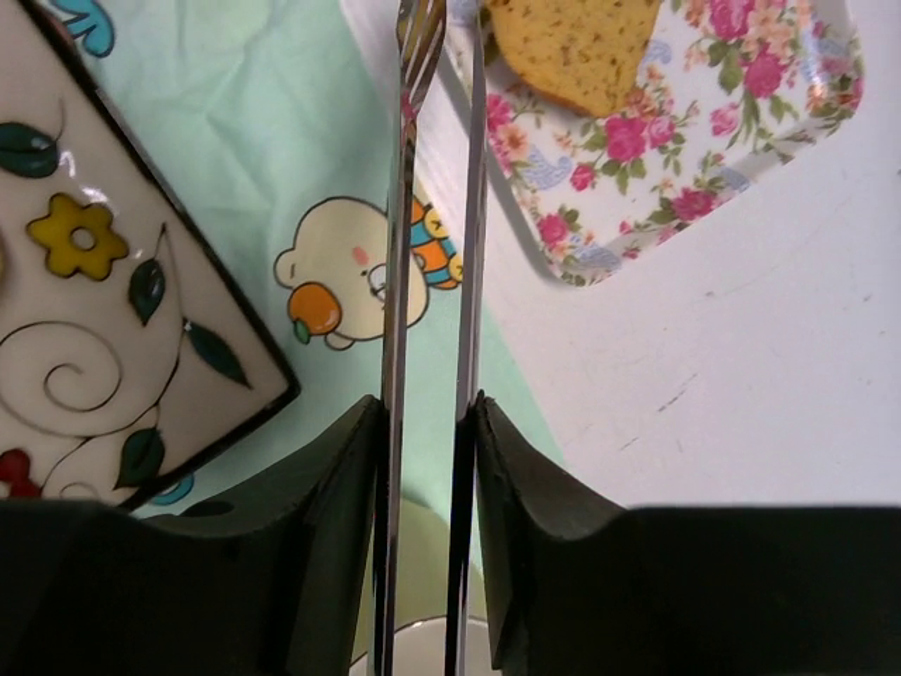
The brown slice's position minus the fingertip position, in camera axes x forward, y right, z down, units of m: what is it?
0.088, 0.061, -0.145
